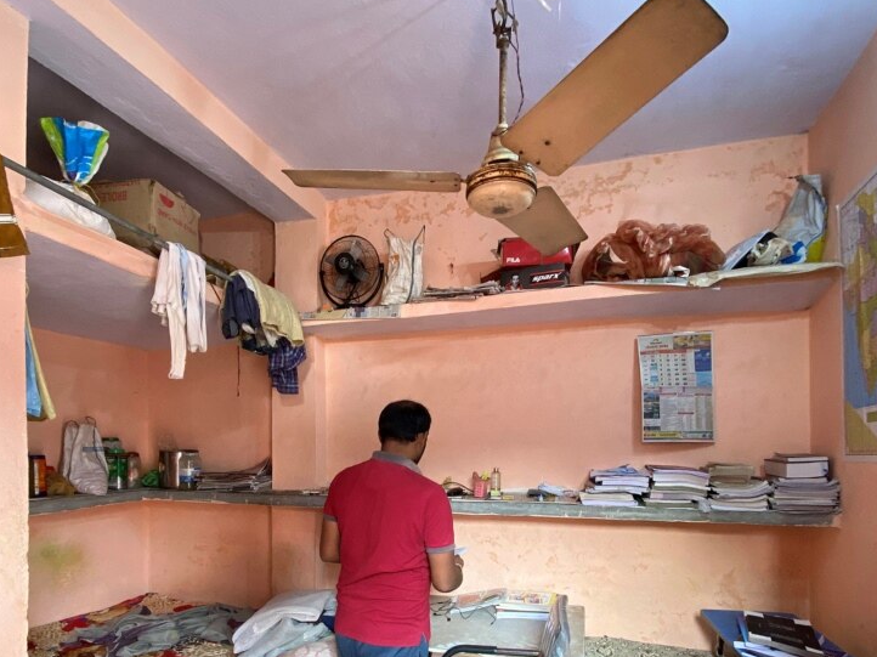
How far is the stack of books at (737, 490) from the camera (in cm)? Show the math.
Edge pixels: (708, 489), (772, 489)
Physical size ≈ 28.4 cm
Size in pixels = 772 - 708 = 64 px
Focal length ≈ 560 px
Depth = focal length * physical size / size in pixels = 560 * 28.4 / 64 = 248.5 cm
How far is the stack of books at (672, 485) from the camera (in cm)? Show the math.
Edge pixels: (649, 485), (710, 488)
Physical size ≈ 28.0 cm
Size in pixels = sqrt((710 - 649)^2 + (488 - 485)^2) = 61 px
Depth = focal length * physical size / size in pixels = 560 * 28.0 / 61 = 257.0 cm
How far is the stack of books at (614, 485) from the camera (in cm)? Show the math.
Edge pixels: (579, 492), (649, 491)
Physical size ≈ 33.2 cm
Size in pixels = sqrt((649 - 579)^2 + (492 - 491)^2) = 70 px
Depth = focal length * physical size / size in pixels = 560 * 33.2 / 70 = 265.6 cm
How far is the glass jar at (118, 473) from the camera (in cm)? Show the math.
Edge pixels: (116, 451), (118, 490)
Physical size ≈ 23.8 cm
Size in pixels = sqrt((118 - 116)^2 + (490 - 451)^2) = 39 px
Depth = focal length * physical size / size in pixels = 560 * 23.8 / 39 = 341.7 cm
